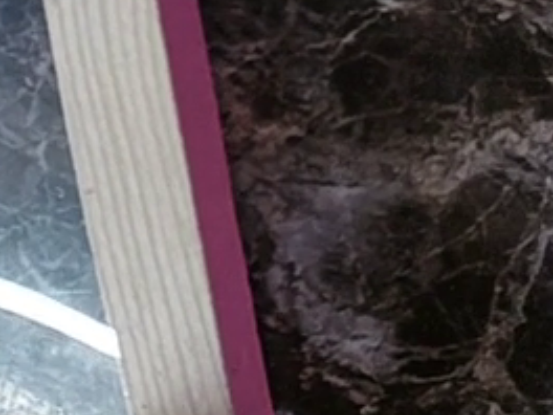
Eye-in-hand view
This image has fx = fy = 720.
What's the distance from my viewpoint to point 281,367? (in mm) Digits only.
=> 112
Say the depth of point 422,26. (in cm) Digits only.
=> 10
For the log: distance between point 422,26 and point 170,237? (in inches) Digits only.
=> 2
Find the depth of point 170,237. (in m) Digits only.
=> 0.10
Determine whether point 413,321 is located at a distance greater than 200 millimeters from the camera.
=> no
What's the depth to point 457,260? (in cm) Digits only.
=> 10
